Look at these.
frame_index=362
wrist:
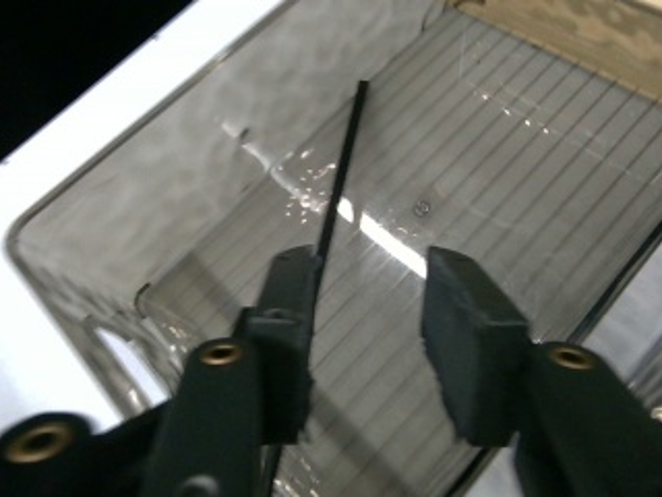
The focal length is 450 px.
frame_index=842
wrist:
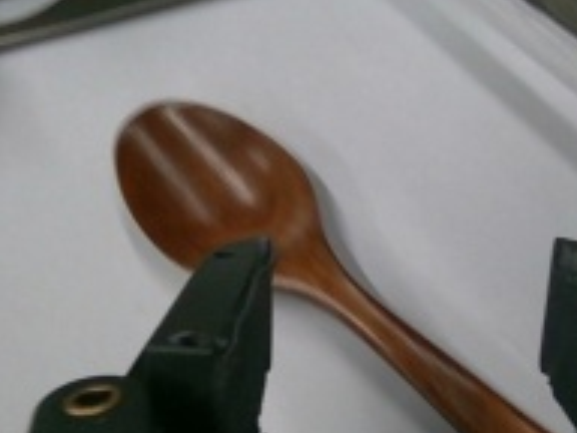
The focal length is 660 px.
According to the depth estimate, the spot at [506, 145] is 7 in from the camera.
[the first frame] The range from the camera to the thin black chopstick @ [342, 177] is 9 in.
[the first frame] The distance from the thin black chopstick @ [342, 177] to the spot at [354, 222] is 1 in.
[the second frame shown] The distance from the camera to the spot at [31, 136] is 9 in.
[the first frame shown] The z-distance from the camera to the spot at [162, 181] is 7 in.
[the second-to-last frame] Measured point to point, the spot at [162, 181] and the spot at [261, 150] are 2 in apart.
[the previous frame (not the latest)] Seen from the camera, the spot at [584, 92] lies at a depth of 9 in.
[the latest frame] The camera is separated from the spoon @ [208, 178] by 7 in.
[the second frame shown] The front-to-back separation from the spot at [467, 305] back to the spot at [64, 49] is 4 in.
